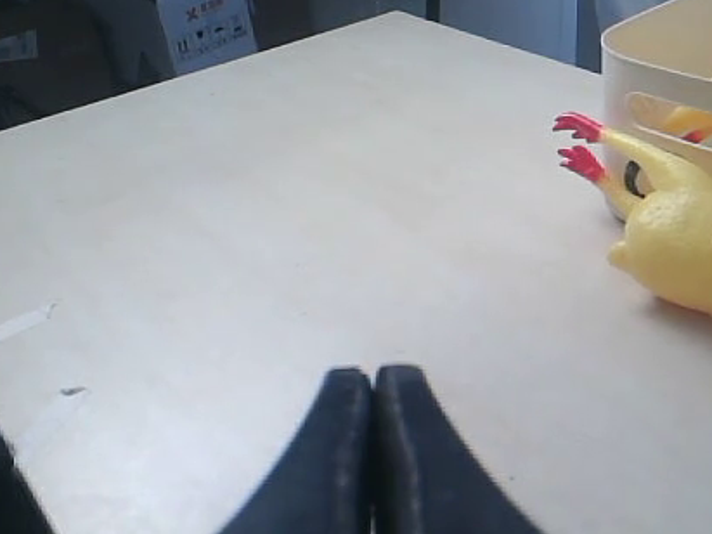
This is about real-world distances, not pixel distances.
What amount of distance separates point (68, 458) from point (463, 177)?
1.341 feet

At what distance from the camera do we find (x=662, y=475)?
1.538 feet

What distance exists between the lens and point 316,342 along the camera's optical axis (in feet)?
1.935

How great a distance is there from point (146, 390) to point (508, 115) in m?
0.482

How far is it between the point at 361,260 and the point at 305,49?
0.505 m

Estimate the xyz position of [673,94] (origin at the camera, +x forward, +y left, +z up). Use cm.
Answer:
(57.2, -21.6, 11.7)

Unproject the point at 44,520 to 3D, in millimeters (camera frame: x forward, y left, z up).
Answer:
(486, 170, -137)

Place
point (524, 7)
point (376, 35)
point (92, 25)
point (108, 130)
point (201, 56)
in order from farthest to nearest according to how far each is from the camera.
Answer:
point (92, 25), point (201, 56), point (524, 7), point (376, 35), point (108, 130)

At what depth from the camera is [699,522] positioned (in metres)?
0.443

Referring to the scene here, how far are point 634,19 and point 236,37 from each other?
1355 millimetres

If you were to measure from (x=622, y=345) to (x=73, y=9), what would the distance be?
1.757 m

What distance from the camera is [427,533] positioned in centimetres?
7.8

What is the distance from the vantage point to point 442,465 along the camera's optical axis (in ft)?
0.295

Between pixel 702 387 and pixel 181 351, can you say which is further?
pixel 181 351

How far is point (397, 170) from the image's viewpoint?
0.789 metres

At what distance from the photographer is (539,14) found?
1460 millimetres

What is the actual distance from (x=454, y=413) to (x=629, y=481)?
10.6cm

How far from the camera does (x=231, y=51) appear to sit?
1880 mm

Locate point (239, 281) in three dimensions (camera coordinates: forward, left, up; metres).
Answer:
(0.660, 0.089, -0.011)

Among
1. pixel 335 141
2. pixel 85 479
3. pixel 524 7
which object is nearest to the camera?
pixel 85 479

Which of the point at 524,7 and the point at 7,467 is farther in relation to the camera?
the point at 524,7

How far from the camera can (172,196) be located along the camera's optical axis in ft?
2.573

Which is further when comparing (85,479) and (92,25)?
(92,25)
